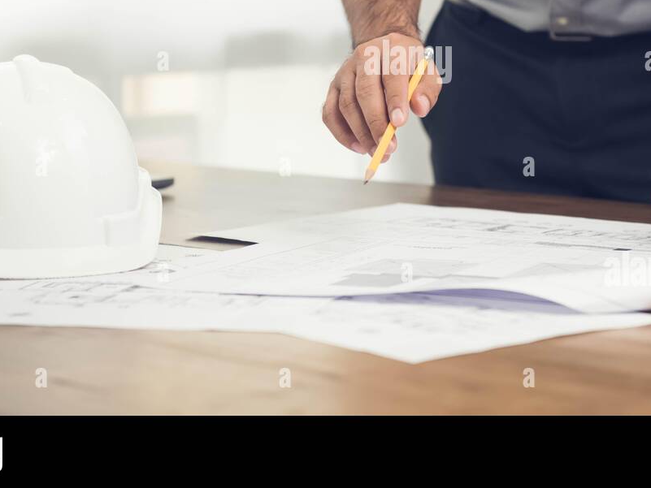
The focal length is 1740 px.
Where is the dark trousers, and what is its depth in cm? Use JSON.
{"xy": [583, 105], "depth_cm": 212.0}
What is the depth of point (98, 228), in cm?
152.2
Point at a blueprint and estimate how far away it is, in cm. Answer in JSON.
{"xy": [492, 256], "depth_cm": 156.2}
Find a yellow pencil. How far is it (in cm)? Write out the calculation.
Location: (390, 125)
Edges: (365, 184), (431, 48)
Span in the image = √((431 − 365)² + (184 − 48)²) = 151 px
Actual span ≈ 14.9 cm
Depth = focal length × actual span ÷ span in the image = 1740 × 14.9 ÷ 151 = 171.7 cm
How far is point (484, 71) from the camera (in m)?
2.22
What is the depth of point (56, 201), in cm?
151.1
